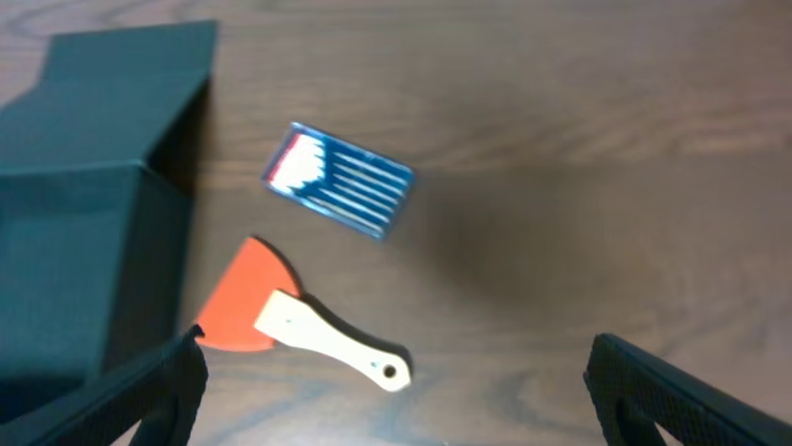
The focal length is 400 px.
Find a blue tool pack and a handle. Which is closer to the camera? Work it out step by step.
Blue tool pack: at (342, 180), depth ≈ 38.0 cm
Handle: at (290, 322), depth ≈ 32.0 cm
Comparison: 32.0 < 38.0
Closer: handle
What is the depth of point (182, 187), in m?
0.386
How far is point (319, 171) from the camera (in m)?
0.385
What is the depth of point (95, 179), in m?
0.321
